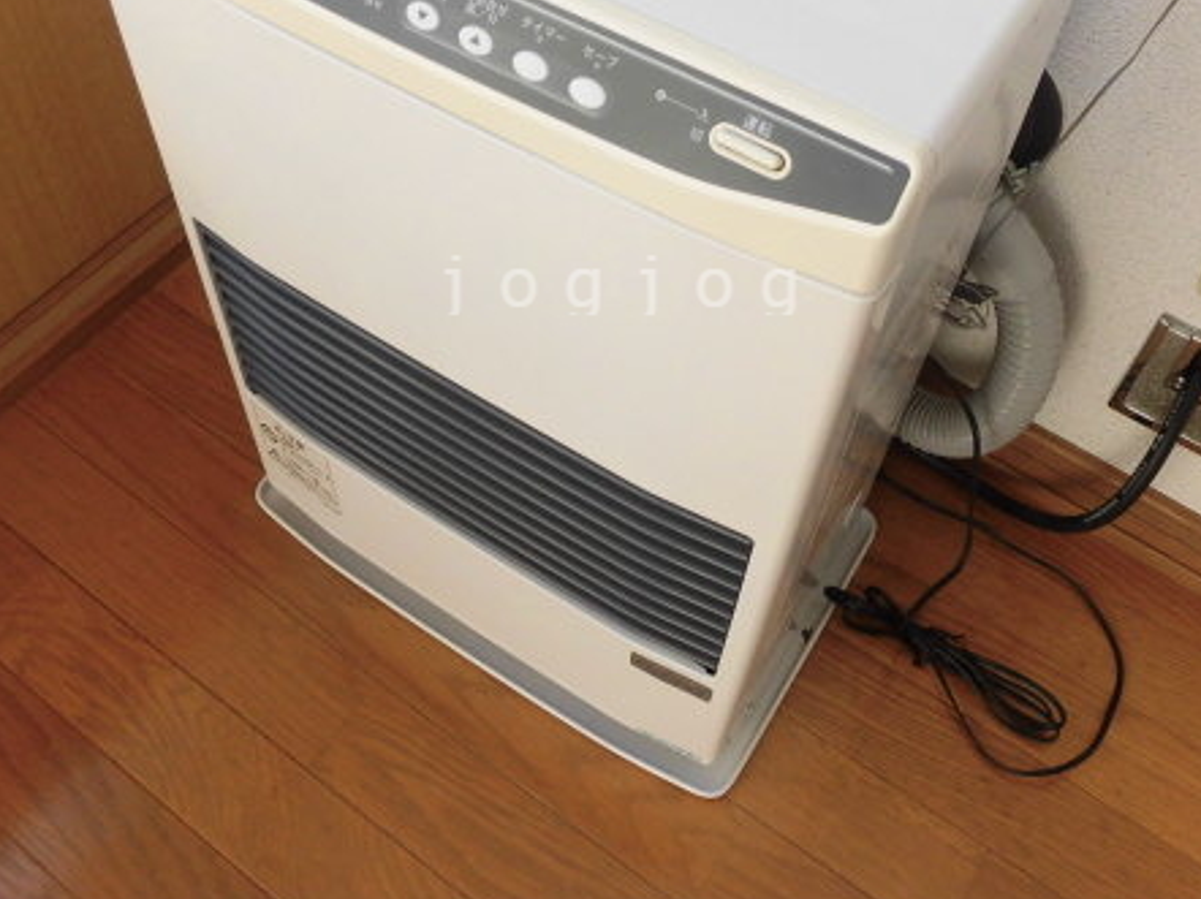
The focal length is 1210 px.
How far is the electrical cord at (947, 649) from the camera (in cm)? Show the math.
Edges: (896, 488), (1120, 710)
Physical size ≈ 22.7 cm
Size in the image = sqrt((1120 - 896)^2 + (710 - 488)^2) = 315 px
Distance = focal length * physical size / size in the image = 1210 * 22.7 / 315 = 87.2 cm
